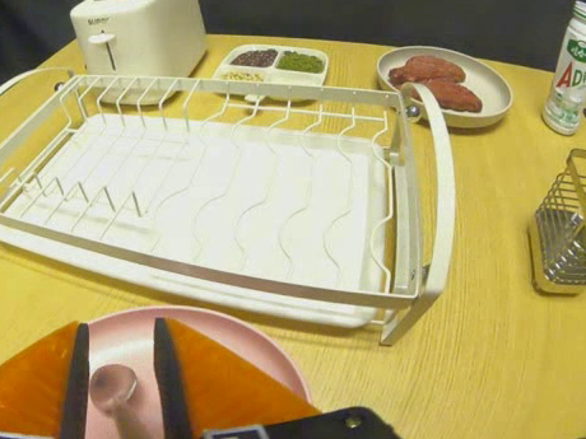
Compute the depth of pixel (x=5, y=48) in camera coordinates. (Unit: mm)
Maybe 767 mm.
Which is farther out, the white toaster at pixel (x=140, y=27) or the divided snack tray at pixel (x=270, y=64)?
The divided snack tray is more distant.
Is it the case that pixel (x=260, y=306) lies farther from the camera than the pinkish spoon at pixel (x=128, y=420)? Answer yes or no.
Yes.
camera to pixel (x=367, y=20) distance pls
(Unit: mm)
671 mm.
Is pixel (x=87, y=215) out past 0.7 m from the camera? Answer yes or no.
No.
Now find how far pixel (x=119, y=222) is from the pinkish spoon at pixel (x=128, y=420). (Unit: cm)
Roughly 20.8 cm in a straight line.
